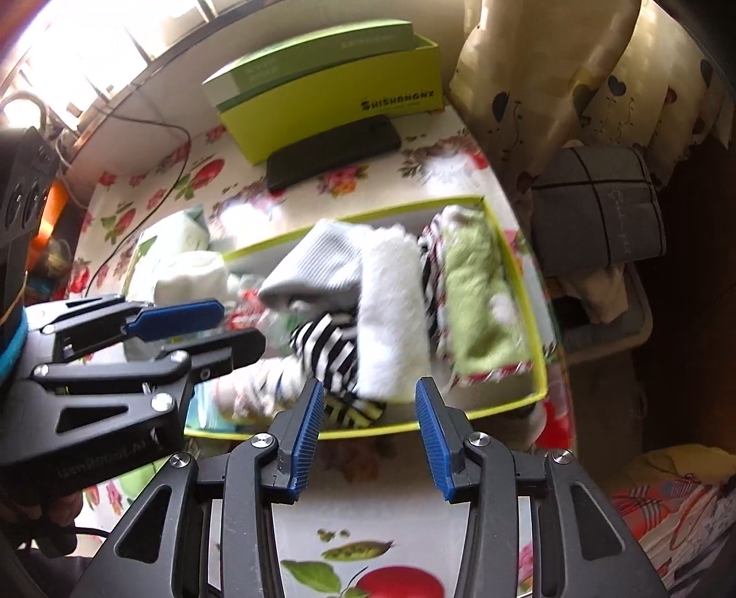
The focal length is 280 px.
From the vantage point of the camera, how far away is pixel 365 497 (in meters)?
0.170

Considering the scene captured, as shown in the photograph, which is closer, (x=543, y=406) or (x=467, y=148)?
(x=543, y=406)

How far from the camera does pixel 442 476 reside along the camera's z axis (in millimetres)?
71

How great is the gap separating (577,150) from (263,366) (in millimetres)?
622

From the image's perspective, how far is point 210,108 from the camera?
0.363m

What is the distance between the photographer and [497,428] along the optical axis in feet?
0.549

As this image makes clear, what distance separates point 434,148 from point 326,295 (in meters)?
0.217

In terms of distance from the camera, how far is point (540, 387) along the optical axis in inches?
5.63

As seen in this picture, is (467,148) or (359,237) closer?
(359,237)

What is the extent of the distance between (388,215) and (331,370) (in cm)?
12.4

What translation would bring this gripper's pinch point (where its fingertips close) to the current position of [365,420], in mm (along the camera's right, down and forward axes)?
(-3, 30, 36)

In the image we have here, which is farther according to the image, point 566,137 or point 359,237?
point 566,137

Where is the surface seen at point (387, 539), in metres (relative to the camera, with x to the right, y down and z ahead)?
(0.014, 0.162, 0.155)

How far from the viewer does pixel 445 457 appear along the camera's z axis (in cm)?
7.1

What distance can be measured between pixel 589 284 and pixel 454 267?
1.415 feet

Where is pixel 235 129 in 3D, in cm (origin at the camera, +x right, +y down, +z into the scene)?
(-16.6, -22.9, 27.2)

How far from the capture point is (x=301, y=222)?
10.50 inches

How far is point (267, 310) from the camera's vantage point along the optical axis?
19.9 centimetres

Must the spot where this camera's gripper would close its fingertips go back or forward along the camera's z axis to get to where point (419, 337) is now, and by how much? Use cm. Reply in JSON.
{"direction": "forward", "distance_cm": 3.5}

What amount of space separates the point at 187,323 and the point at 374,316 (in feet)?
0.361

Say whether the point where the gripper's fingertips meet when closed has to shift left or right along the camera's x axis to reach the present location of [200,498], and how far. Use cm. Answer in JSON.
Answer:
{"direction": "left", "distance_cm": 5.0}

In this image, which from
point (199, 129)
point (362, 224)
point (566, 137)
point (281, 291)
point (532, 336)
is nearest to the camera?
point (532, 336)

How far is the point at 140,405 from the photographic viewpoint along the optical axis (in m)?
0.061

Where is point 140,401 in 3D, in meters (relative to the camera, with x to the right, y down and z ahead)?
(-0.069, 0.027, 0.062)

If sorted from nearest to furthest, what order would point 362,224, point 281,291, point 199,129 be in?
point 281,291, point 362,224, point 199,129

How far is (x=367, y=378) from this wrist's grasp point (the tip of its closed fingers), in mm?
33

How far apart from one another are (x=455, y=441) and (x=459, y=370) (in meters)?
0.085
